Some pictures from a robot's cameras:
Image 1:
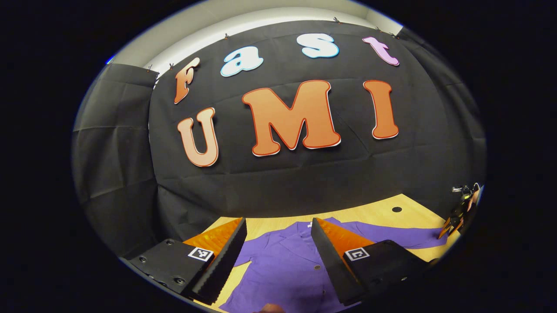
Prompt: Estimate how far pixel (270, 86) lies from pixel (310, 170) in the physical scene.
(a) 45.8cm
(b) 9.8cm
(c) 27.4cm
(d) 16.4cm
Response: (a) 45.8cm

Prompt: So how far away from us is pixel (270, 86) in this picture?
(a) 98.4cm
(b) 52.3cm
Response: (b) 52.3cm

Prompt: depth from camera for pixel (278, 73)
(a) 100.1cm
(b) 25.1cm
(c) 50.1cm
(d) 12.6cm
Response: (c) 50.1cm

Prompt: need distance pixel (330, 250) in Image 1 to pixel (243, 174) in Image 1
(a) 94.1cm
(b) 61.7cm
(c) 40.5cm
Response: (b) 61.7cm

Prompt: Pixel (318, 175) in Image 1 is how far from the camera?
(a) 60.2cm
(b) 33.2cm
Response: (a) 60.2cm

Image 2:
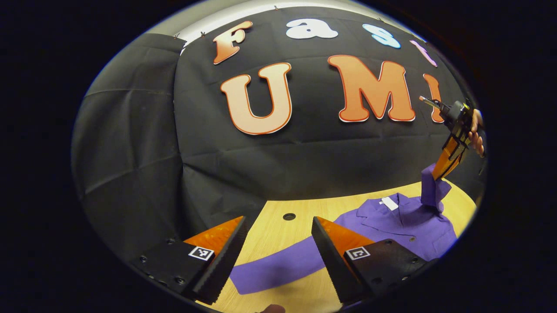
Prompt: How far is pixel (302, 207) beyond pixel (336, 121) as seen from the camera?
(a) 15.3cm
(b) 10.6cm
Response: (b) 10.6cm

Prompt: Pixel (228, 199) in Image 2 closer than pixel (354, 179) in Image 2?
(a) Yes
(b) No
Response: (b) No

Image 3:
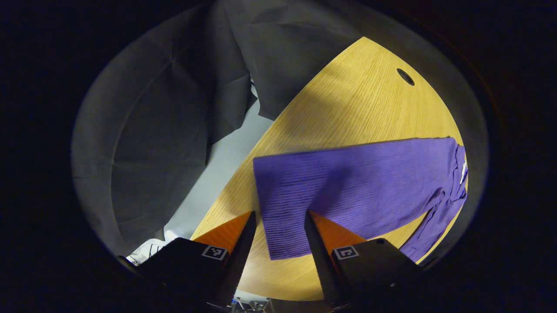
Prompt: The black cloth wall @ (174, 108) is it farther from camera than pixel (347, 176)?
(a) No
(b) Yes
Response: (b) Yes

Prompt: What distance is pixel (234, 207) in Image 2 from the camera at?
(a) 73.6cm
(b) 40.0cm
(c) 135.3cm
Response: (a) 73.6cm

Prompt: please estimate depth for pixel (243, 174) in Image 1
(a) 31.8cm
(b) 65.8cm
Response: (b) 65.8cm

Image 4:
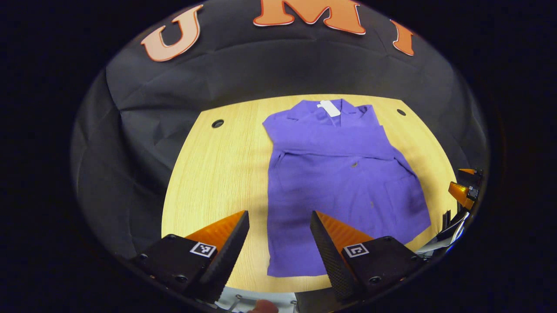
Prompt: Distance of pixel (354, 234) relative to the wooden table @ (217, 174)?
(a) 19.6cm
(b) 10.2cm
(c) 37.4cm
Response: (c) 37.4cm

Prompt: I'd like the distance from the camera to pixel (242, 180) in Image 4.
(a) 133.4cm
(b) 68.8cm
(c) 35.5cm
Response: (c) 35.5cm

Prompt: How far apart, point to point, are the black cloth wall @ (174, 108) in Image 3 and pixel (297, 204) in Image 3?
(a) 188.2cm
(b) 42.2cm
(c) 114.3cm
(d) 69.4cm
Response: (b) 42.2cm

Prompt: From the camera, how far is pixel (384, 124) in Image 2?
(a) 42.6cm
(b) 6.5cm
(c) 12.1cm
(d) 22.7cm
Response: (a) 42.6cm

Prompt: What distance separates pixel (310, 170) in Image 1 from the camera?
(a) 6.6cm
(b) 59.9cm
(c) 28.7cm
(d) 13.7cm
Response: (b) 59.9cm

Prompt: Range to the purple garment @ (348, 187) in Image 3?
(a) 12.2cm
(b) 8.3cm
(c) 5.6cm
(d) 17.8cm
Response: (a) 12.2cm

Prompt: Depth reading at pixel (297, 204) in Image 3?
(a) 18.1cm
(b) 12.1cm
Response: (b) 12.1cm

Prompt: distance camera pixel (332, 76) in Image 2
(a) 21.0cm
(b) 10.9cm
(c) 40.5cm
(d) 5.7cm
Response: (c) 40.5cm

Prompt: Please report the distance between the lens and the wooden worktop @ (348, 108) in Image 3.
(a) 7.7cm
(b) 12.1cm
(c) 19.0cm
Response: (b) 12.1cm

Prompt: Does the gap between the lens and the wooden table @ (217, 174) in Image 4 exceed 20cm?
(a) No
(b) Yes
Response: (b) Yes

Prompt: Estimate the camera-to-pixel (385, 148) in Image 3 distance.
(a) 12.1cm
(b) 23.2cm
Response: (a) 12.1cm

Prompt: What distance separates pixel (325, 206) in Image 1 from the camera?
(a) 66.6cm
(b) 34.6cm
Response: (a) 66.6cm

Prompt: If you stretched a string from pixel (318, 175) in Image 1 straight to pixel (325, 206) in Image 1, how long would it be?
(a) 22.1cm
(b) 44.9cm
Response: (a) 22.1cm

